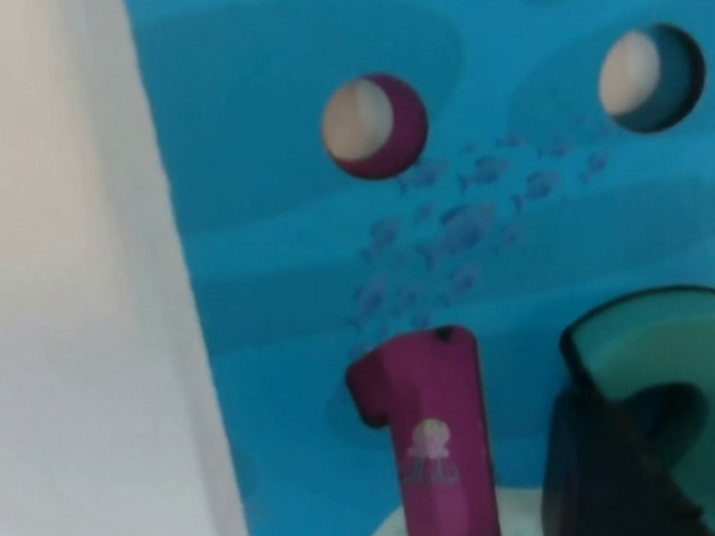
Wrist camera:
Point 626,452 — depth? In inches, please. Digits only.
3.7

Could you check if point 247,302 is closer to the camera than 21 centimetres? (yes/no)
Yes.

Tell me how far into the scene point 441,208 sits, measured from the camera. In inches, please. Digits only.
3.8

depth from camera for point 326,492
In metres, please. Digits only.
0.110

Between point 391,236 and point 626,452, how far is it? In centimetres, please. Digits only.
3.4

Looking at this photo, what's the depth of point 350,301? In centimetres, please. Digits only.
10.0

